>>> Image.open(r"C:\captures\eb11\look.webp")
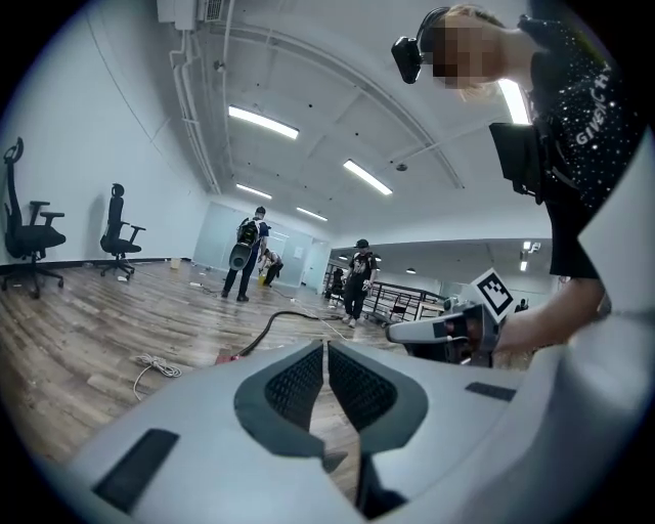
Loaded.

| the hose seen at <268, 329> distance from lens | 1.8 metres. |
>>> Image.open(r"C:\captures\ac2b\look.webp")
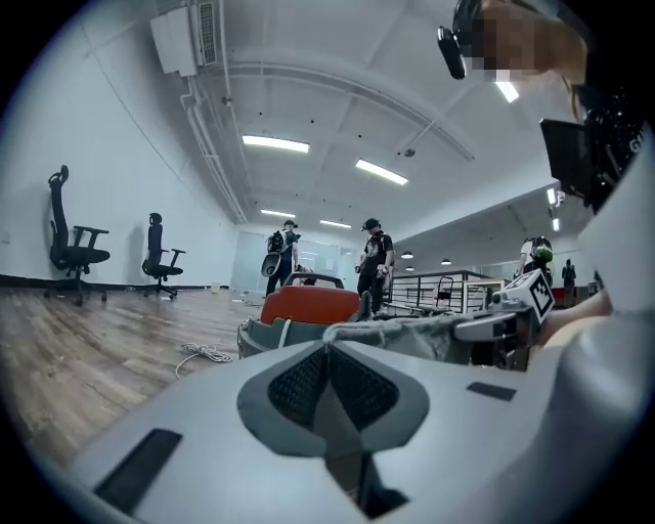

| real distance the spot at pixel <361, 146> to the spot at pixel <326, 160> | 1.0 metres. |
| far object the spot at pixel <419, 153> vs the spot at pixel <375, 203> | The spot at pixel <375, 203>. |
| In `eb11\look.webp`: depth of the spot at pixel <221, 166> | 4.3 metres. |
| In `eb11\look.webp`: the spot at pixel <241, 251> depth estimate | 2.3 metres. |
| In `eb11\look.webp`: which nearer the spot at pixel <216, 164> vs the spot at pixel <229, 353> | The spot at pixel <229, 353>. |
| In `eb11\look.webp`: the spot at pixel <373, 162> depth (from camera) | 3.4 metres. |
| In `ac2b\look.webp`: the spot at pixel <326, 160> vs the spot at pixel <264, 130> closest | The spot at pixel <264, 130>. |
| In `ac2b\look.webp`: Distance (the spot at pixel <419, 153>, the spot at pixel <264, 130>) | 3.7 metres. |
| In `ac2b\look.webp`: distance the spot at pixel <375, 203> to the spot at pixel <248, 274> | 5.8 metres. |
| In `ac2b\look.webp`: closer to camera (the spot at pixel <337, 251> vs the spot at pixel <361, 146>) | The spot at pixel <361, 146>. |
